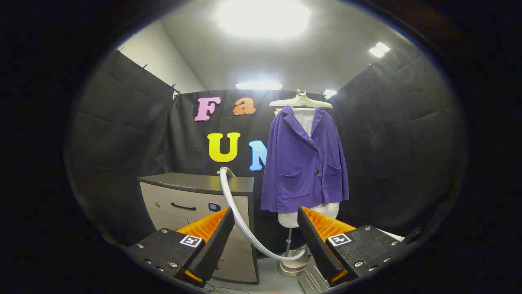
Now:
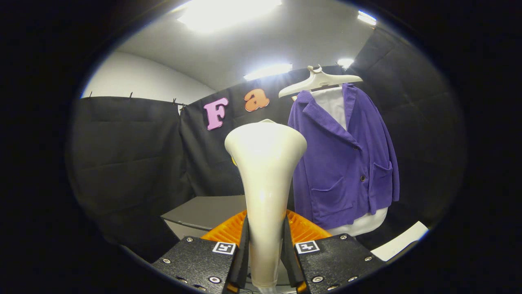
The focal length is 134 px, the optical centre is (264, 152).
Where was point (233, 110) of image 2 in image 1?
[222, 109]
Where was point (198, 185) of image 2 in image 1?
[170, 168]
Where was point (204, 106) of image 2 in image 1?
[199, 99]
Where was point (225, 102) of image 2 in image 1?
[218, 101]
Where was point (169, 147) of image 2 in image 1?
[155, 126]
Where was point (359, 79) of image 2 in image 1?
[330, 106]
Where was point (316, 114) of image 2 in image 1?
[292, 122]
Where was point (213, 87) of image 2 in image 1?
[205, 85]
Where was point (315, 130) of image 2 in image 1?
[288, 133]
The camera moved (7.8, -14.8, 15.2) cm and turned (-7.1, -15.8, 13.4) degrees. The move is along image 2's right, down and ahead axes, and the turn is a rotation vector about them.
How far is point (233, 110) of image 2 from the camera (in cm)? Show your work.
In image 1: (222, 109)
Lens distortion: too large to triangulate
Estimated depth ≈ 114.3 cm
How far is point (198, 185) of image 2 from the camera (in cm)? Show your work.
In image 1: (170, 168)
Lens distortion: too large to triangulate
Estimated depth ≈ 115.3 cm
